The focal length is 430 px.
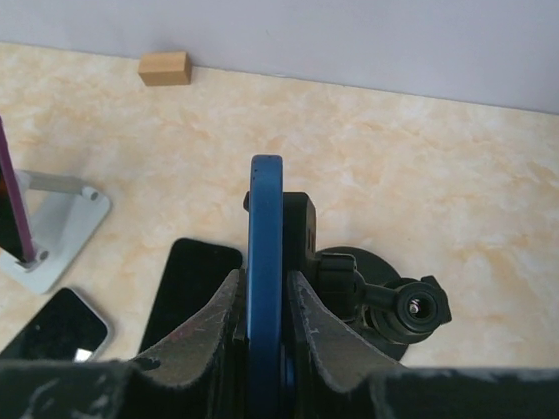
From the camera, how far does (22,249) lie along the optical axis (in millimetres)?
348

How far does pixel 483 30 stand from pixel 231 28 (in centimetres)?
22.5

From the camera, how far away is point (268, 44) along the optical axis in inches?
16.90

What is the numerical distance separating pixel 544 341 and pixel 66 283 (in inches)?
16.61

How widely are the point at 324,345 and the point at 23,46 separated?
1.914ft

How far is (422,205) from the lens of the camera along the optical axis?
0.398m

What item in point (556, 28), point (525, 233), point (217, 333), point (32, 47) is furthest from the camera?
point (32, 47)

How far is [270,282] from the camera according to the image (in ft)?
0.344

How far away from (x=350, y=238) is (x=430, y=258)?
0.072 meters

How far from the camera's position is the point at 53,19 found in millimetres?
468

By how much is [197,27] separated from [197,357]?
0.414m

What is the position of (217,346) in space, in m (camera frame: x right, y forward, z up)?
(-0.012, 0.082, -0.026)

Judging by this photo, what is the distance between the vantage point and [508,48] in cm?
36.3

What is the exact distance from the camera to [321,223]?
40.1 cm

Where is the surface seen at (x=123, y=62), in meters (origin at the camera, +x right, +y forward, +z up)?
(-0.178, 0.495, 0.167)

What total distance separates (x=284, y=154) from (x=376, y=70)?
0.400 ft

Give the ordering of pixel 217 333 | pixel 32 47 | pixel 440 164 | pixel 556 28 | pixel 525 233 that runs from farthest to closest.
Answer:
1. pixel 32 47
2. pixel 440 164
3. pixel 525 233
4. pixel 556 28
5. pixel 217 333

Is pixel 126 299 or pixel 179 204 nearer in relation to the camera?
pixel 126 299

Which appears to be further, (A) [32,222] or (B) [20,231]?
(A) [32,222]

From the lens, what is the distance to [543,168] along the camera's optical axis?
40.1 cm

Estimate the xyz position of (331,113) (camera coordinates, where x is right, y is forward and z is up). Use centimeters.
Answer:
(5.3, 44.4, 9.8)

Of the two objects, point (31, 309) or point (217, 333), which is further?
point (31, 309)

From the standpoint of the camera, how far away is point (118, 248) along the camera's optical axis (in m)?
0.412
